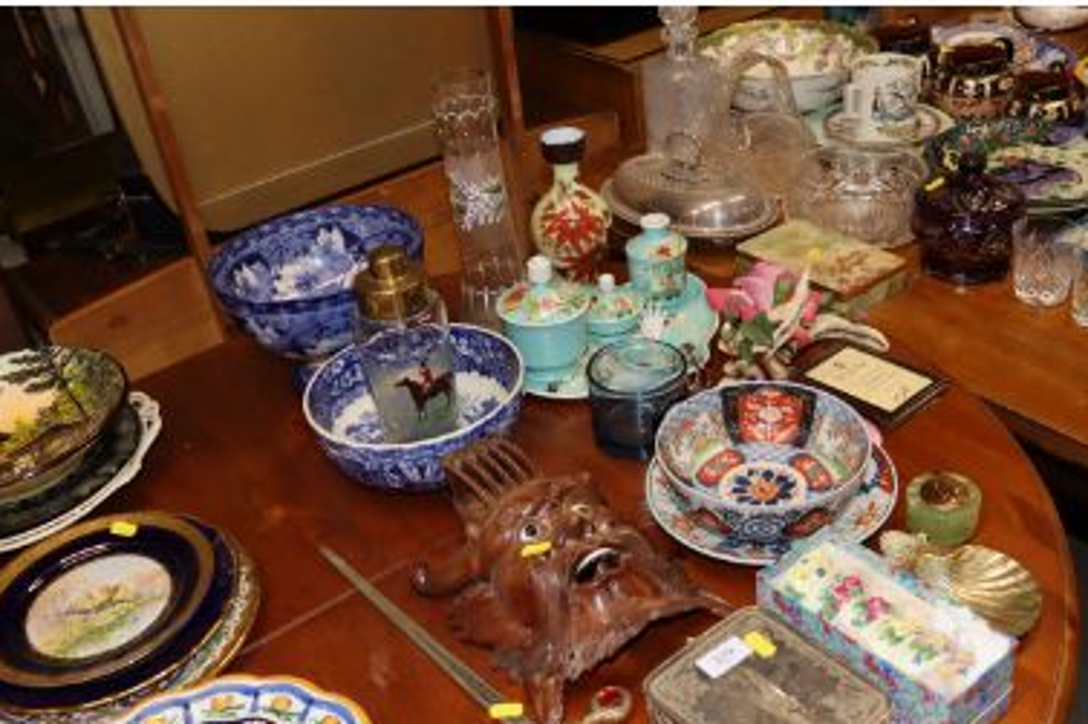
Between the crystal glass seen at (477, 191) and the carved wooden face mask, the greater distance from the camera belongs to the crystal glass.
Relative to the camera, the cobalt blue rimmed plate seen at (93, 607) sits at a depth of 149cm.
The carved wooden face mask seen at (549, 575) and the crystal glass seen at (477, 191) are 61cm apart.
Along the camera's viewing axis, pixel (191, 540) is 152cm out.
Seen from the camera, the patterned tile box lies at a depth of 131cm.
